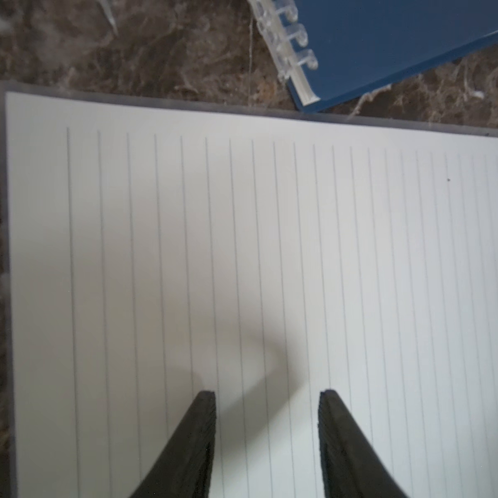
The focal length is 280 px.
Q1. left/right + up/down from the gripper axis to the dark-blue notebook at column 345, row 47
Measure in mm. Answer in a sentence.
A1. The in-plane displacement from the gripper axis to the dark-blue notebook at column 345, row 47 amounts to 34 millimetres right and 106 millimetres up.

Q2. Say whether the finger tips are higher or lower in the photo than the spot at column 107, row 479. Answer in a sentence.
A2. In the photo, the finger tips appear higher than the spot at column 107, row 479.

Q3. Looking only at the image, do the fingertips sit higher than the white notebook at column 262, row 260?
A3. No.

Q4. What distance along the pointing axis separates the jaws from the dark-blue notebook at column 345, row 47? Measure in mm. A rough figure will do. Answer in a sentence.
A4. Depth-wise, along the approach, the dark-blue notebook at column 345, row 47 lies in front of the fingers by 81 millimetres.

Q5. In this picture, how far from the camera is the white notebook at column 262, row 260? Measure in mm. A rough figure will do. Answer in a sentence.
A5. The scene depth at the white notebook at column 262, row 260 is 112 millimetres.

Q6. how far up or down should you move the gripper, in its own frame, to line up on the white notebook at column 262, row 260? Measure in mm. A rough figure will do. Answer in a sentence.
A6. For the arm to point straight at the white notebook at column 262, row 260, its up/down shift in the gripper's own frame is 33 millimetres up.

